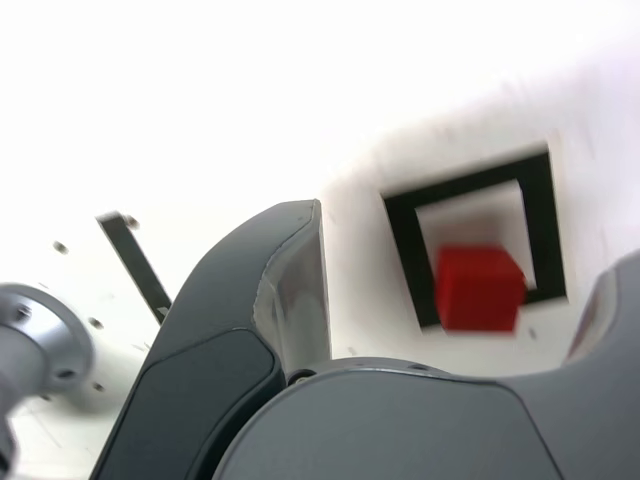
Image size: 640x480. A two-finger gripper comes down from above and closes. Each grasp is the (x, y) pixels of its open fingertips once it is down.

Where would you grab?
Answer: [[413, 243], [526, 314]]

